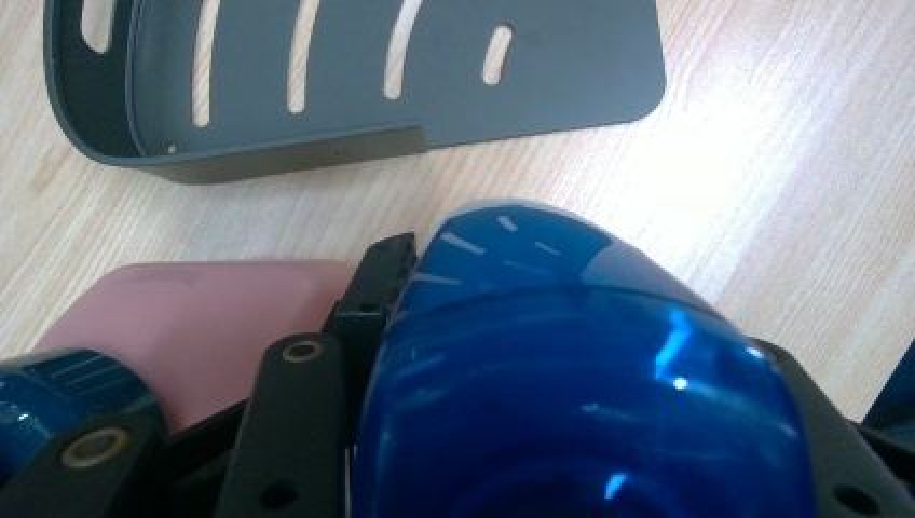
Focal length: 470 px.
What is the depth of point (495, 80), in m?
0.193
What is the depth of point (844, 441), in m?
0.061
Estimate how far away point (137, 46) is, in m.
0.191
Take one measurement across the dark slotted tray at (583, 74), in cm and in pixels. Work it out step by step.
True size ≈ 22.3 cm
Opposite edges: (50, 91), (661, 91)
Apparent size = 661 - 50 = 611 px
